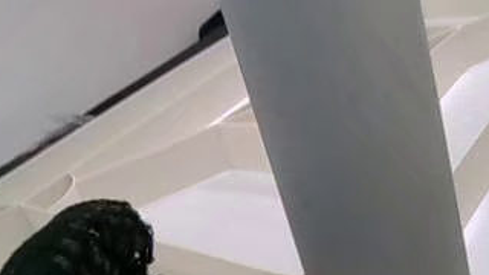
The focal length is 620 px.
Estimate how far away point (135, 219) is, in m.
0.095
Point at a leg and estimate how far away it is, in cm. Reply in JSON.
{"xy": [329, 124], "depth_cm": 10.1}
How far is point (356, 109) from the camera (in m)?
0.099
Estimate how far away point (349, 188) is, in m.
0.105
